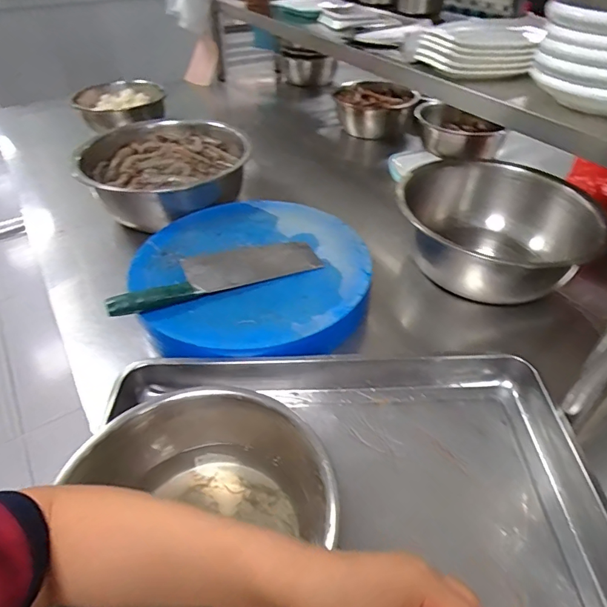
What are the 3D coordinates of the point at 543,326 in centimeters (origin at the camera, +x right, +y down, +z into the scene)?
(48.3, 4.7, 87.7)

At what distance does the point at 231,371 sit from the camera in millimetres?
655

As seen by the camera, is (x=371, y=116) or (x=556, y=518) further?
(x=371, y=116)

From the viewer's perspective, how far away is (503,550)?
501 mm

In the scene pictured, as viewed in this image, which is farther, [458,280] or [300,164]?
[300,164]

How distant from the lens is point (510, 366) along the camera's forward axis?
64.7 cm

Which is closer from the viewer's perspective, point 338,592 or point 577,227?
point 338,592

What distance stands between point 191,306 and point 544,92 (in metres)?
0.800

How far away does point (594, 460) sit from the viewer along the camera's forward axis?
82.3 cm

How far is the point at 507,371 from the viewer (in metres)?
0.649

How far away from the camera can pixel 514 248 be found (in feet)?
3.004

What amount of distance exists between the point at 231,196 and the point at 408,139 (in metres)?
0.719

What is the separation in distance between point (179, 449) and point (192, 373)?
123 mm

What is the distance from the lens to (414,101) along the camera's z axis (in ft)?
4.372

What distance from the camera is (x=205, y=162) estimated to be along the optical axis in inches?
43.00

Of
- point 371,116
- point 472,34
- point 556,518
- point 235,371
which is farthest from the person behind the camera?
point 371,116

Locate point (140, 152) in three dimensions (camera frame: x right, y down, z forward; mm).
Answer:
(-386, -359, 1078)

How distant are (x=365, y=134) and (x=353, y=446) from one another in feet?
3.700

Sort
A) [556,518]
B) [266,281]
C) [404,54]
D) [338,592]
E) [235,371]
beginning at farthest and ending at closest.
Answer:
[404,54] > [266,281] > [235,371] > [556,518] > [338,592]

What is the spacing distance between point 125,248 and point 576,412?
3.158 feet

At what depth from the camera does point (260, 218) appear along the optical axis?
0.898m

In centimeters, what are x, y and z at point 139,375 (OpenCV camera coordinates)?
(-23.2, 10.2, 64.7)

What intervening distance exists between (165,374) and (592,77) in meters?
0.886
